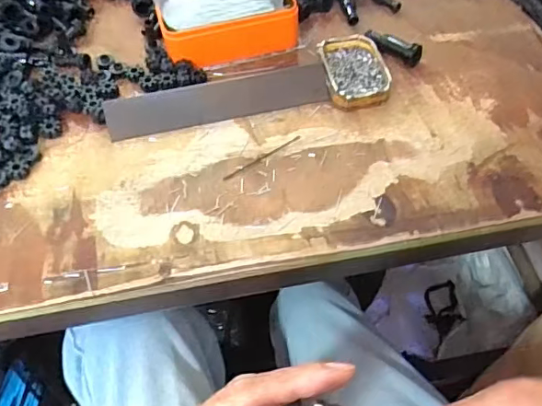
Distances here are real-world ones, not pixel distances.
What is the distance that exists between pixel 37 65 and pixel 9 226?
0.635 feet

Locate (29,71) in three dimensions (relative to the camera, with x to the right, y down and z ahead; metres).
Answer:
(-0.250, -0.137, 0.542)

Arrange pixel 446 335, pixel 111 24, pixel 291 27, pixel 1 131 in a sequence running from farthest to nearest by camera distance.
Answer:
pixel 446 335, pixel 111 24, pixel 291 27, pixel 1 131

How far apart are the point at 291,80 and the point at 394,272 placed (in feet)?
2.81

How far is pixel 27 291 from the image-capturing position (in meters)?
0.41

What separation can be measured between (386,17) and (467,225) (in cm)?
28.8

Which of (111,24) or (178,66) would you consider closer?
(178,66)

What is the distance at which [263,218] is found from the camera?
447mm

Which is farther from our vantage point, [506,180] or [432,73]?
[432,73]

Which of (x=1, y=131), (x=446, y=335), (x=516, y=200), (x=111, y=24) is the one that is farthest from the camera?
(x=446, y=335)

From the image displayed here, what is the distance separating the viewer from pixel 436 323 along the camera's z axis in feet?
4.02

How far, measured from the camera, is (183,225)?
0.45 meters

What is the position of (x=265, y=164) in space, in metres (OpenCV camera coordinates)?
(-0.005, -0.036, 0.481)

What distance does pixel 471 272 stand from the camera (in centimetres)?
127.3

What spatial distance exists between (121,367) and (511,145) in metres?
0.41

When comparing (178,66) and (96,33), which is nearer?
(178,66)

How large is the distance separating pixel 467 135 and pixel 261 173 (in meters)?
0.20

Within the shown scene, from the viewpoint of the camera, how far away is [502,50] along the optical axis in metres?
0.55

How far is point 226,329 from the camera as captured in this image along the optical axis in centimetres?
129.0

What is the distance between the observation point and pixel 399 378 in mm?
553

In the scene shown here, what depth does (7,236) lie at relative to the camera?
0.45 metres

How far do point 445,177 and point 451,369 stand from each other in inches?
29.70

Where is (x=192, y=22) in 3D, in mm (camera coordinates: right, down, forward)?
(-80, -184, 525)
